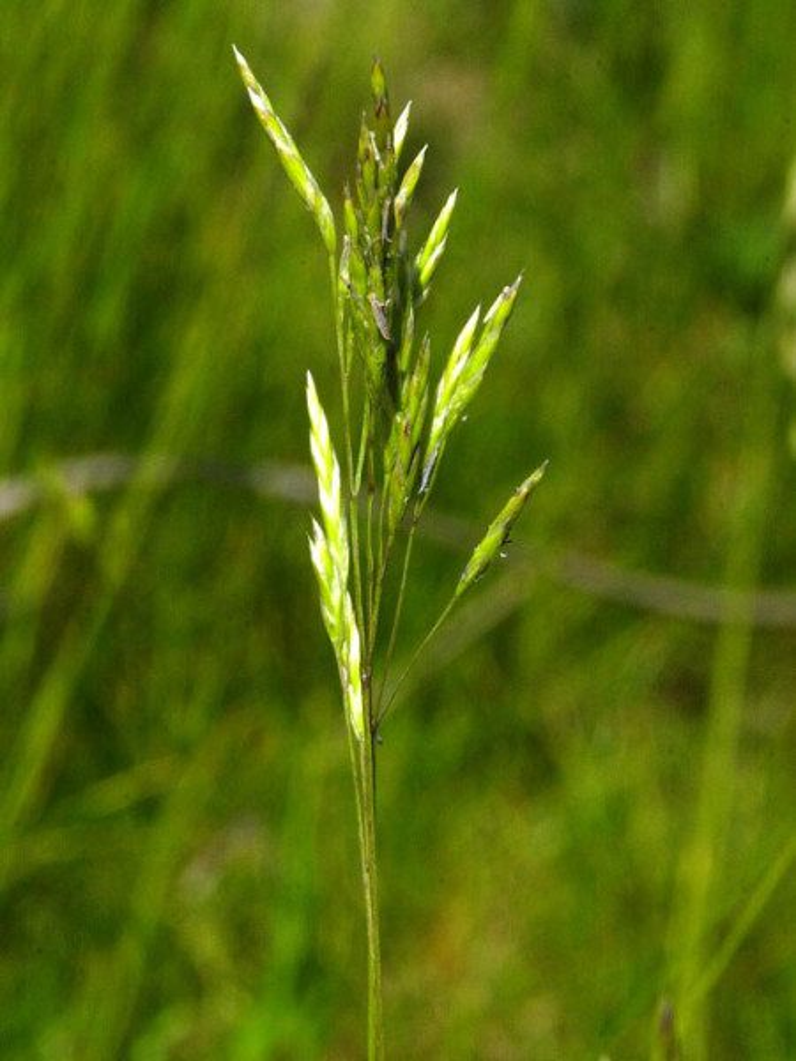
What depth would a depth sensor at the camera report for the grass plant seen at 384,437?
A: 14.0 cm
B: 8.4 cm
A
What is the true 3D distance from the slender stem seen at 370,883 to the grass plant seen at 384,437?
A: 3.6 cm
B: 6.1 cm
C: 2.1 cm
A
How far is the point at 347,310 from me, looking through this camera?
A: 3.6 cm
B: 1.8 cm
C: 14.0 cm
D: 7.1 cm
C
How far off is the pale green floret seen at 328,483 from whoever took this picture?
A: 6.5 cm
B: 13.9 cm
B
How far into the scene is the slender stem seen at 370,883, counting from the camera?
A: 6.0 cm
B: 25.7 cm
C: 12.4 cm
C
